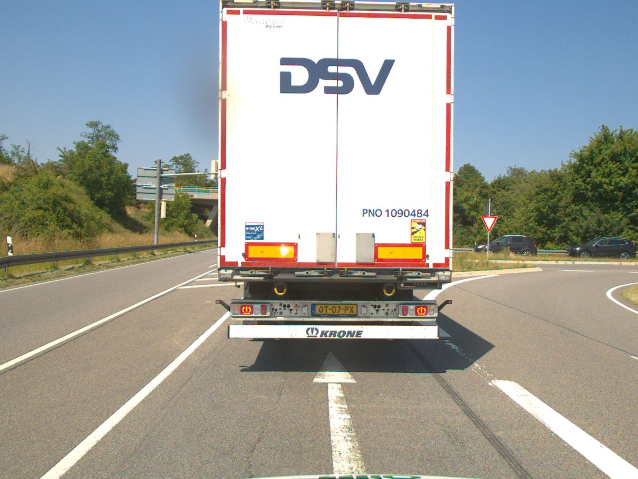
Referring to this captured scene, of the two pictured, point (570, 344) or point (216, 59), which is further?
point (570, 344)

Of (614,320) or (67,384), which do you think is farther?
(614,320)

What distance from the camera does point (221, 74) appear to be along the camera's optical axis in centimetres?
666

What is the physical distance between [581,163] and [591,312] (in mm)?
43545

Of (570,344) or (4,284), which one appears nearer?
(570,344)

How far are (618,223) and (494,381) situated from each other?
48750 millimetres

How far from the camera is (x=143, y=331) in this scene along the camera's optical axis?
10.2 meters

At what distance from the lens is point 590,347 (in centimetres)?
906

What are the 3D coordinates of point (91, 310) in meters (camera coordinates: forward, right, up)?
(12.85, -4.49, -1.34)

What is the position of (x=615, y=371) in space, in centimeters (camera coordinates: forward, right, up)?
(739, 344, -146)

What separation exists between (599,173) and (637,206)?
402 cm

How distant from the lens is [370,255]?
731cm

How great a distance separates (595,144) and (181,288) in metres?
44.6

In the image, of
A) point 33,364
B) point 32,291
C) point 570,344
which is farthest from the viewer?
point 32,291

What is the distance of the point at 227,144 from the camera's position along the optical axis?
6967mm

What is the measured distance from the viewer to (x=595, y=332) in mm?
10654

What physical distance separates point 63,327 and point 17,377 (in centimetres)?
370

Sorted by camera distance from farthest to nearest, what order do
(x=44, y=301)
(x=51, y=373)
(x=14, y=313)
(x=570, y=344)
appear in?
(x=44, y=301)
(x=14, y=313)
(x=570, y=344)
(x=51, y=373)

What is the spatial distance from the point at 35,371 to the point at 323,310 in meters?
3.25

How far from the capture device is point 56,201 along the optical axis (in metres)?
35.2

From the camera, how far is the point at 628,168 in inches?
1986

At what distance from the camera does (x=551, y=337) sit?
10.1 meters

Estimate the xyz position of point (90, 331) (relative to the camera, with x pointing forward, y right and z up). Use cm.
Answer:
(1009, -354, -136)
